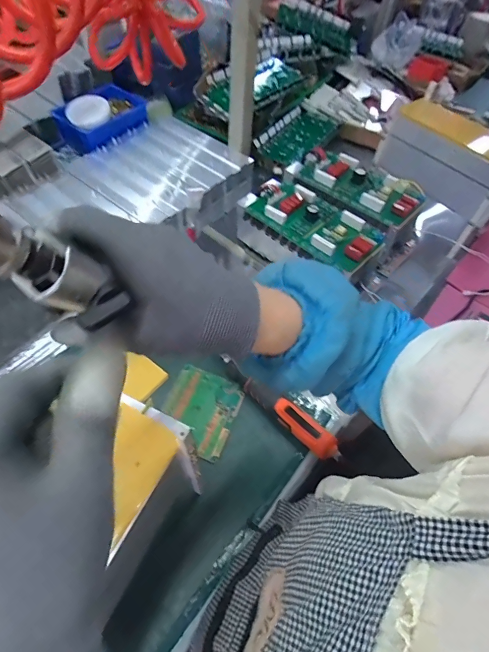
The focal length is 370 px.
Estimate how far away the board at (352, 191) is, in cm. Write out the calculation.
Edges: (301, 161), (416, 210)
Actual size ≈ 27.2 cm
Apparent size = √((416 - 301)² + (210 - 161)²) = 125 px
Distance from the camera = focal length × actual size / apparent size = 370 × 27.2 / 125 = 80.5 cm
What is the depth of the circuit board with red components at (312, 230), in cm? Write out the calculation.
Edges: (249, 194), (370, 259)
Actual size ≈ 27.6 cm
Apparent size = √((370 - 249)² + (259 - 194)²) = 137 px
Distance from the camera = focal length × actual size / apparent size = 370 × 27.6 / 137 = 74.5 cm
